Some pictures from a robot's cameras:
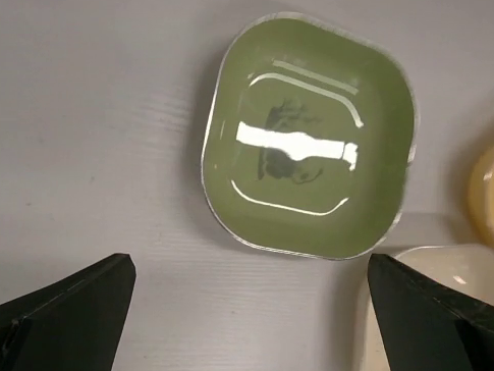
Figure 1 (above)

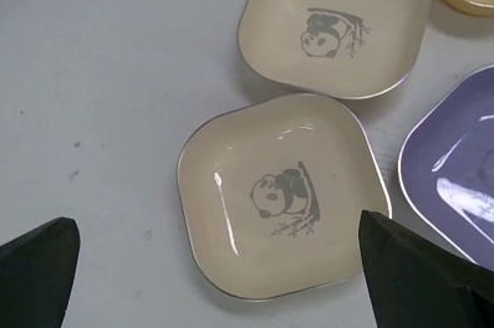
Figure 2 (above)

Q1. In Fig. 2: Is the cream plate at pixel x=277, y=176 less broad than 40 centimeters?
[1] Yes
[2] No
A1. [1] Yes

